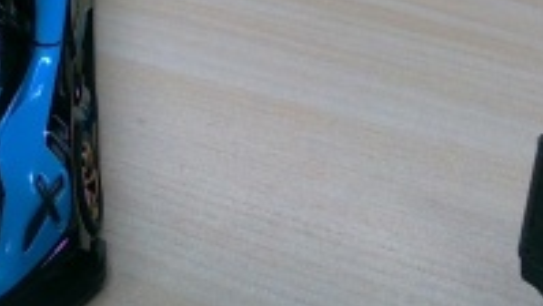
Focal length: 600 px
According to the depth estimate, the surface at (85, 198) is 115 millimeters from the camera.
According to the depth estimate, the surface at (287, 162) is 140 millimeters from the camera.
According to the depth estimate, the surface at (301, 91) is 152 millimeters from the camera.
